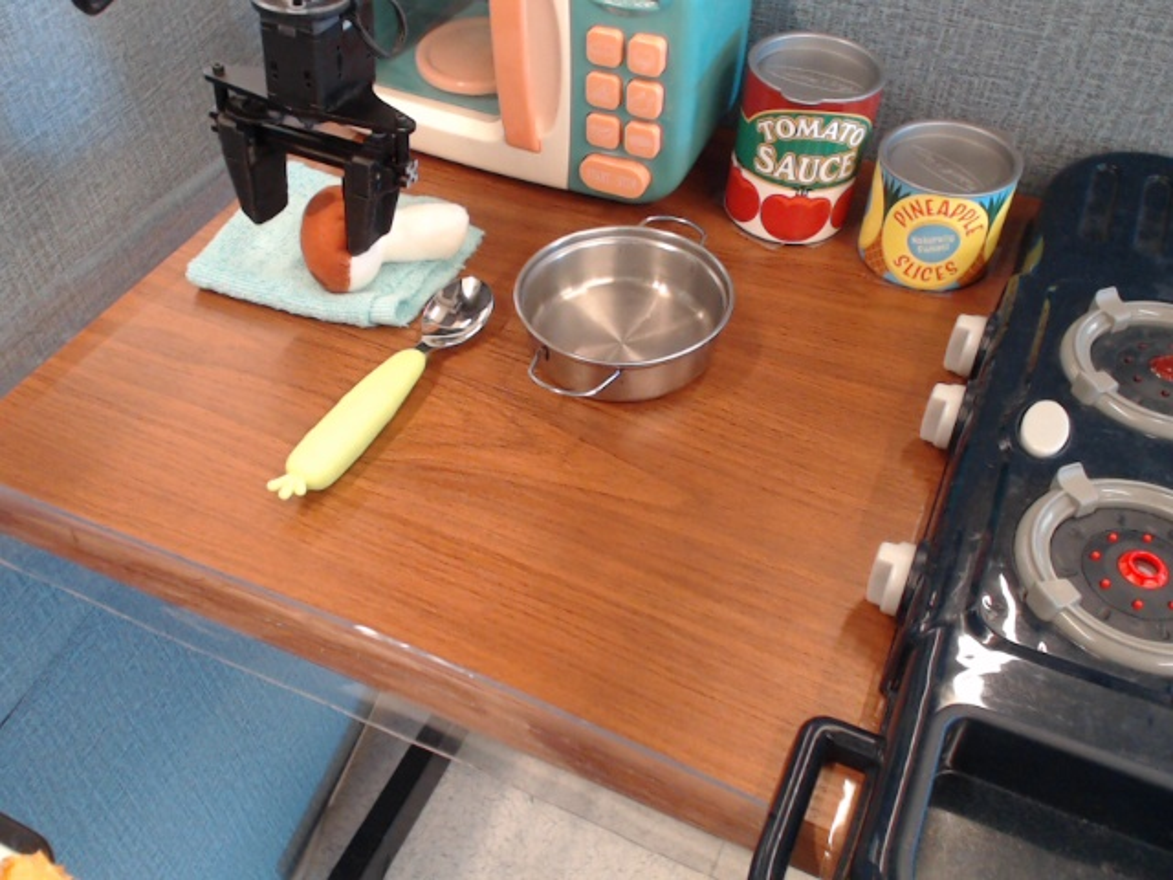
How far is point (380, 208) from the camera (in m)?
0.516
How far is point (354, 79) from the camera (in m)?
0.493
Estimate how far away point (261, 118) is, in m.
0.508
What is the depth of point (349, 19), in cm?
47.4
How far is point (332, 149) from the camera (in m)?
0.493
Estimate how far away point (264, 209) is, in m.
0.530
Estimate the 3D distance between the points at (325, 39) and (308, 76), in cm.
1.7
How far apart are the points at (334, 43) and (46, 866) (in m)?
0.343
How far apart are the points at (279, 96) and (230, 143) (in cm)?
3.9
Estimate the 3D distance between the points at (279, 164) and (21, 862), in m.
0.361
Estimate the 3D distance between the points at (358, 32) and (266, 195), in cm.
9.2
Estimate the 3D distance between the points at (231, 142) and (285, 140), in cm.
2.4
